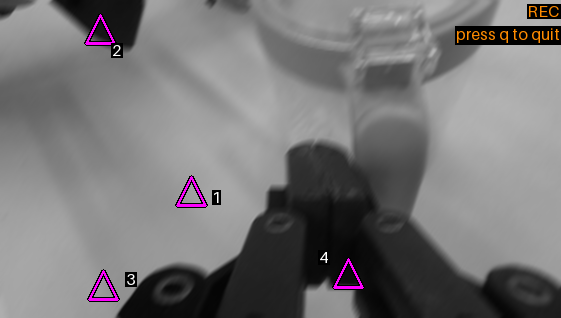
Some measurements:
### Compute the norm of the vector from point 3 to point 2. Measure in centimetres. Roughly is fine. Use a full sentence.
Point 3 and point 2 are 12 cm apart.

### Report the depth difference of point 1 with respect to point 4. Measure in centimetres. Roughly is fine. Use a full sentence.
From the viewpoint, point 1 is farther than point 4 by approximately 10 cm.

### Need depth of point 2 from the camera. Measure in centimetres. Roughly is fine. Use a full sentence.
Point 2 is at a depth of 11 cm.

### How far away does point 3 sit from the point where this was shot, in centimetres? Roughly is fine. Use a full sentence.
Seen from the camera, point 3 lies at a depth of 16 cm.

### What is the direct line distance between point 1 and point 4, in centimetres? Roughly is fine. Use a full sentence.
The 3D distance between point 1 and point 4 comes to 12 cm.

